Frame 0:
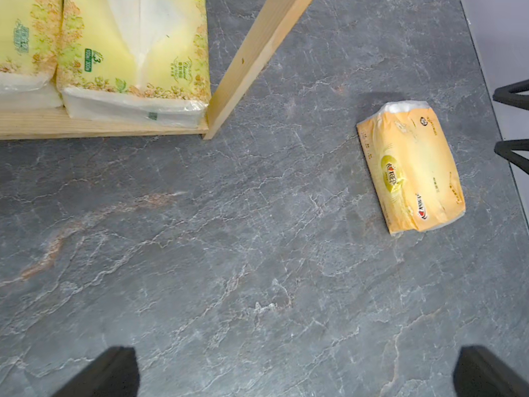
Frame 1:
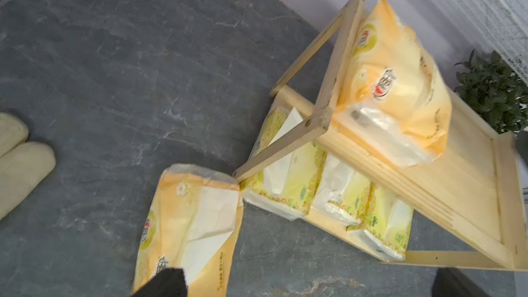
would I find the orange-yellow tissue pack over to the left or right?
right
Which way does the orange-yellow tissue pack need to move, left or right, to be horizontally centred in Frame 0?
left
